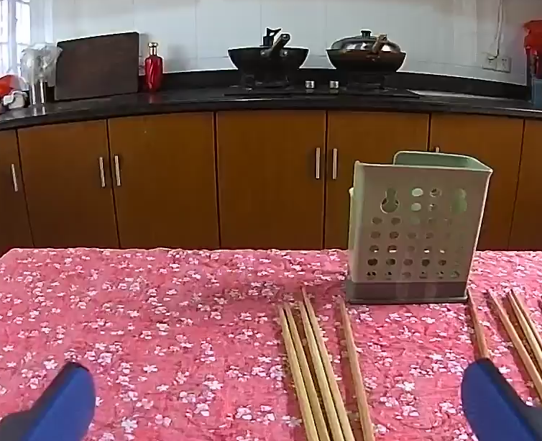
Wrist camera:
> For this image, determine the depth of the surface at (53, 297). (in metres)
That's 0.435 m.
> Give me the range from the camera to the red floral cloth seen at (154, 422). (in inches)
Estimated at 10.8 in.
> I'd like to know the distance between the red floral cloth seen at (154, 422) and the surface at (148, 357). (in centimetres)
It comes to 7.8 cm.
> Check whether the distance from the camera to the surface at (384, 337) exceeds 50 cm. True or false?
false
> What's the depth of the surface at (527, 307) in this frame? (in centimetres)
It's about 40.9 cm away.
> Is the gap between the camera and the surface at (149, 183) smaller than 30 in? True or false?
false
